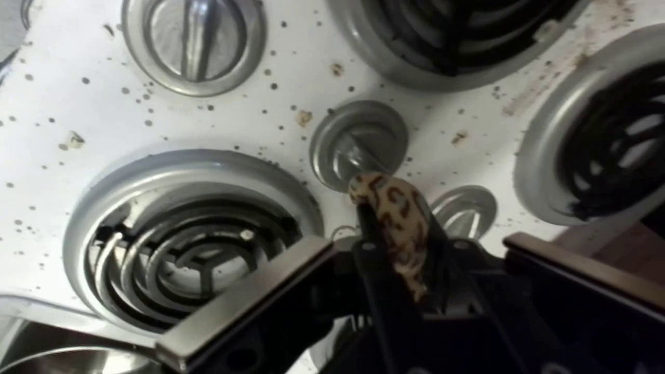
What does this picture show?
A robot-style gripper with black parts and a leopard-print piece is over a dirty white stovetop with coil burners and silver knobs.
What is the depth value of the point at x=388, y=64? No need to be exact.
17 cm
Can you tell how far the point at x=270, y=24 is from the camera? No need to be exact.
16 cm
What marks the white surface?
It is dotted with dark specks and brownish stains.
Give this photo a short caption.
Gripper over an electric stovetop
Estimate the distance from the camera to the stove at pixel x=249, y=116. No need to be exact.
18 cm
